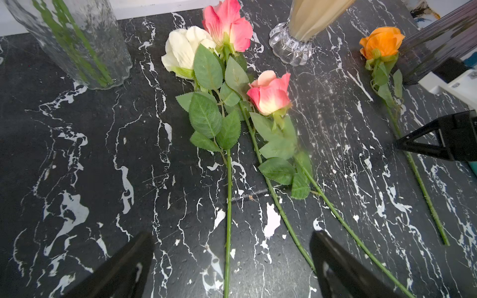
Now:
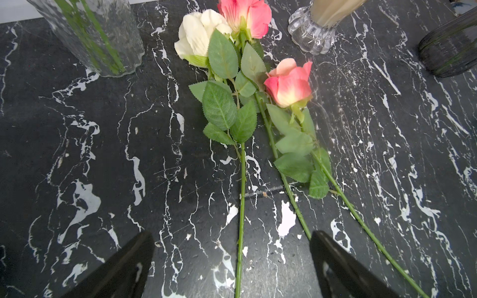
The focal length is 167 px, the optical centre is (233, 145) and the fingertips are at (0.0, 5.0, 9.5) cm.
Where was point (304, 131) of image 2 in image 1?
[286, 137]
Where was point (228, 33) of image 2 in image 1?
[212, 48]
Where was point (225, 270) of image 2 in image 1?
[214, 273]
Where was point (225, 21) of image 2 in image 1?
[210, 37]
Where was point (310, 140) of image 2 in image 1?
[291, 144]
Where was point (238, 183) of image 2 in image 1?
[225, 188]
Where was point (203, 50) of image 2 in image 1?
[189, 63]
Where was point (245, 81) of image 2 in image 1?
[230, 91]
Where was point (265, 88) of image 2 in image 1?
[248, 97]
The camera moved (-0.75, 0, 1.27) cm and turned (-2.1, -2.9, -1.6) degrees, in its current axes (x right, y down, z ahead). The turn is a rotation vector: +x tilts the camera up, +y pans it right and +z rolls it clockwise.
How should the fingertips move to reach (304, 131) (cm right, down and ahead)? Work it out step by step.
Same point in image 1: (286, 137)
Lens distortion: small
Corrected for the turn = (286, 137) rotated by (2.1, 2.9, 1.6) degrees = (296, 132)
Parallax in x = 296 - 304 = -8 px, too small to triangulate
Depth by eye ≈ 23.7 cm
Right of the camera ≈ 10.1 cm
Down from the camera ≈ -1.8 cm
From the fingertips = (right, down, depth) - fingertips = (10.1, -1.8, 23.7) - (0.0, 5.0, 9.5) = (10.1, -6.8, 14.2) cm
Between the fingers? no
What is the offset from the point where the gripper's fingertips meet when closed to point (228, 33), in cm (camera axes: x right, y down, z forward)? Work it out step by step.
Same point in image 1: (212, 48)
Lens distortion: small
Corrected for the turn = (212, 48) rotated by (2.1, 2.9, 1.6) degrees = (223, 40)
Parallax in y = 40 - 33 = 7 px, too small to triangulate
Depth by eye ≈ 22.6 cm
Right of the camera ≈ -0.7 cm
Down from the camera ≈ -14.2 cm
From the fingertips = (right, down, depth) - fingertips = (-0.7, -14.2, 22.6) - (0.0, 5.0, 9.5) = (-0.7, -19.2, 13.1) cm
Between the fingers? no
